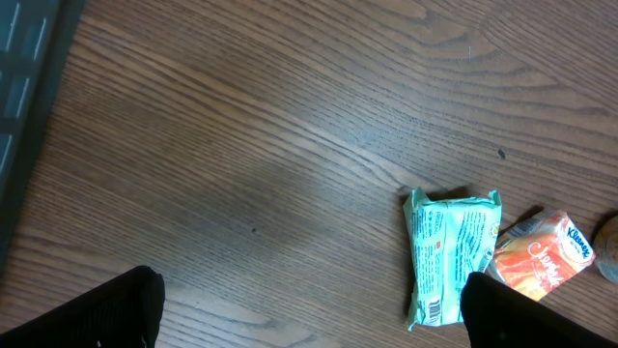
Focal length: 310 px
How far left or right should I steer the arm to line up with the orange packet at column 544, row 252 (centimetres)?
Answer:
right: 18.7 cm
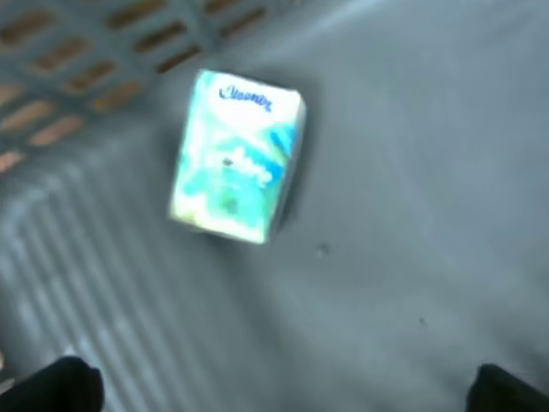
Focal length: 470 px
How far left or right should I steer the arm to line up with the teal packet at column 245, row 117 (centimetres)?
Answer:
left: 1.6 cm
